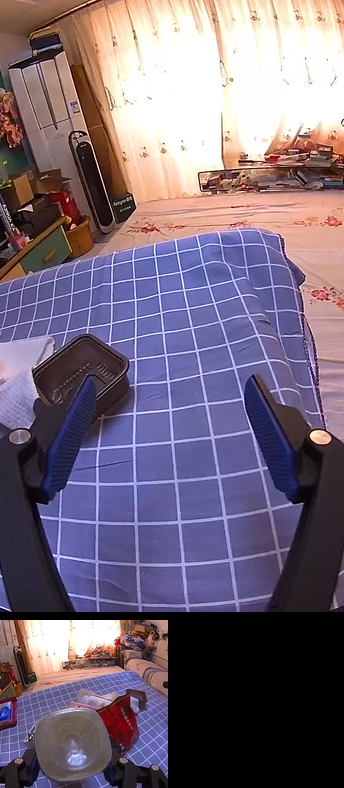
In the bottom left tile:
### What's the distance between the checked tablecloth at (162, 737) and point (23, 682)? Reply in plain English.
Taking depth into account, the checked tablecloth at (162, 737) and point (23, 682) are 2451mm apart.

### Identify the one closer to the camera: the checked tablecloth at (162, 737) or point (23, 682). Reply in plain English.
Of the checked tablecloth at (162, 737) and point (23, 682), the one in front from the camera's view is the checked tablecloth at (162, 737).

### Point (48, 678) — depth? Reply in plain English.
Point (48, 678) is at a depth of 2066mm.

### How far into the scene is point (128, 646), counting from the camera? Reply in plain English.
Looking through the camera, point (128, 646) is about 2067mm away.

